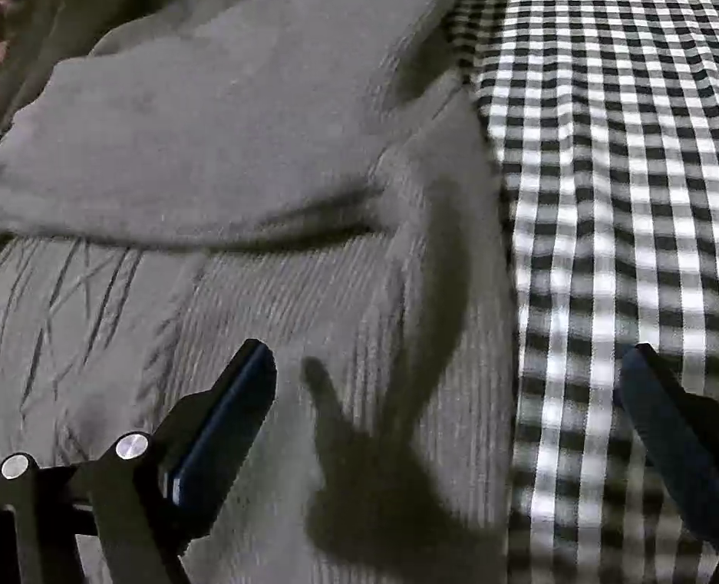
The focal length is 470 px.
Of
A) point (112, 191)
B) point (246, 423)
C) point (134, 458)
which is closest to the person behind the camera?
point (134, 458)

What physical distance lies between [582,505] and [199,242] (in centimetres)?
15.8

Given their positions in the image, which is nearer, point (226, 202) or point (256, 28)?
point (226, 202)

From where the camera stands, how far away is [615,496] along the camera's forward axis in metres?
0.099

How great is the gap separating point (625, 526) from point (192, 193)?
0.200m

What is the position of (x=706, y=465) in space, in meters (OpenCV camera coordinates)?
(0.055, 0.031, 0.060)

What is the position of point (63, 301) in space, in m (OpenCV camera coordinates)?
(-0.155, 0.010, 0.212)

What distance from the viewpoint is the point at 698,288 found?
10.5cm

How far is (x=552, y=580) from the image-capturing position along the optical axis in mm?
99

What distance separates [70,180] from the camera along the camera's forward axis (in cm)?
26.3

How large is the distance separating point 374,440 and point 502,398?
0.036 metres

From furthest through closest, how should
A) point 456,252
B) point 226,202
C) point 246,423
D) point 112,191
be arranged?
point 112,191 → point 226,202 → point 456,252 → point 246,423

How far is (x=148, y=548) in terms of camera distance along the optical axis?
0.057 meters

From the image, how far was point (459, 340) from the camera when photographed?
0.130 metres

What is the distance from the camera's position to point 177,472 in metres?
0.075

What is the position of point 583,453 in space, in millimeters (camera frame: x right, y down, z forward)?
(54, 43, 105)

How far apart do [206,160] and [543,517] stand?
0.193m

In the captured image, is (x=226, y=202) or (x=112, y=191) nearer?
(x=226, y=202)

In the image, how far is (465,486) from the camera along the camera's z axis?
114 millimetres

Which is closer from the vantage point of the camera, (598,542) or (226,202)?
(598,542)

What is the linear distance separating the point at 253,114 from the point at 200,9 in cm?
20.6

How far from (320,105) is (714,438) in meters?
0.181

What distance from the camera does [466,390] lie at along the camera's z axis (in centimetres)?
12.3
